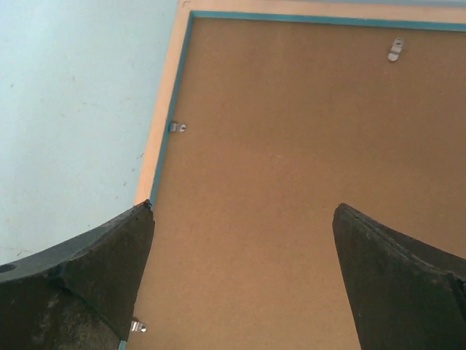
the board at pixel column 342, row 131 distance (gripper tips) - 0.155 m
